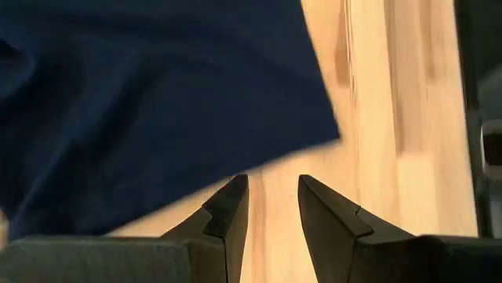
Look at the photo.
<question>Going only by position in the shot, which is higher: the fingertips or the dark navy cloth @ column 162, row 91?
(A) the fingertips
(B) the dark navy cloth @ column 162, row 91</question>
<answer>(B)</answer>
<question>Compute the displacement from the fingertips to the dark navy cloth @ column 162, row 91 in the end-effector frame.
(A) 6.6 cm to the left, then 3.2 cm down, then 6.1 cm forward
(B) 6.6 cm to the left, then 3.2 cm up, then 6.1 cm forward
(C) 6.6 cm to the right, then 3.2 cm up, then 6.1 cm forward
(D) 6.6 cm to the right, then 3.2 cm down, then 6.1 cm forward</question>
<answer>(B)</answer>
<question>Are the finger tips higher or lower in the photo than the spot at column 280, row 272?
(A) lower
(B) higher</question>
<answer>(B)</answer>
